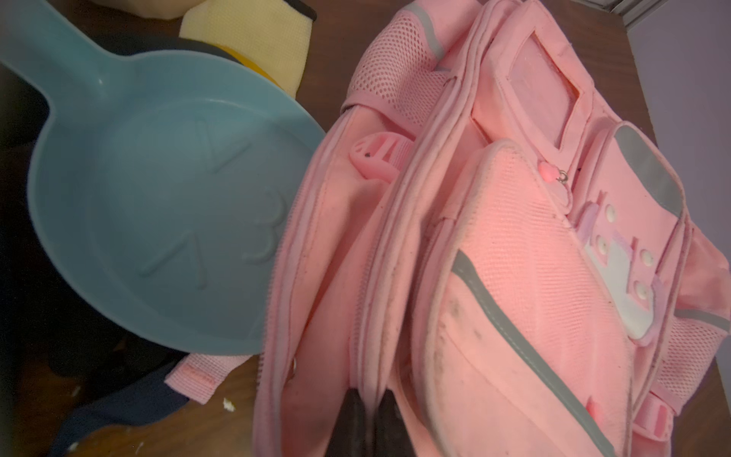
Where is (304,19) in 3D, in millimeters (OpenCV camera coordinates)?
(-51, -167, 214)

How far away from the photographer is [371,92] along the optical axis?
0.463 feet

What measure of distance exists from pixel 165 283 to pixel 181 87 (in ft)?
0.35

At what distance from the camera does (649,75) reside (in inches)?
16.13

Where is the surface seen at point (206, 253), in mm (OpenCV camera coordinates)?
(-90, 12, 146)

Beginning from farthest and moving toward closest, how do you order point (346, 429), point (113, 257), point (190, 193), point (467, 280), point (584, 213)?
point (584, 213), point (190, 193), point (113, 257), point (467, 280), point (346, 429)

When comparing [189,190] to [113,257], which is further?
[189,190]

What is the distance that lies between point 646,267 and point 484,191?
24.5cm

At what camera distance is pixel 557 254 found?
14.8cm

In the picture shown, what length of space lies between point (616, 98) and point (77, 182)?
2.009ft

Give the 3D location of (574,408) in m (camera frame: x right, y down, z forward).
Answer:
(0.110, 0.086, 0.133)

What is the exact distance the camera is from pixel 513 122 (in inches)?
6.49

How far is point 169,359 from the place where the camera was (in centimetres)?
14.6

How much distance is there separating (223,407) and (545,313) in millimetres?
190

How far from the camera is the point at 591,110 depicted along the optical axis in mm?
242

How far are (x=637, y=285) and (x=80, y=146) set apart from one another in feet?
1.33

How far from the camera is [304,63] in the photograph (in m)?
0.21

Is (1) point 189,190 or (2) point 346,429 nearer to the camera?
(2) point 346,429

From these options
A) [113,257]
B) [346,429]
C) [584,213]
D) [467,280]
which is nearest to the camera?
[346,429]

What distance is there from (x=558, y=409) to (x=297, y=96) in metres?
0.25

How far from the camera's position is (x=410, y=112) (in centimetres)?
14.4

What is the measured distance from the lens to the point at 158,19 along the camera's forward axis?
0.18 metres

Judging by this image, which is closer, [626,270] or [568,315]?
[568,315]
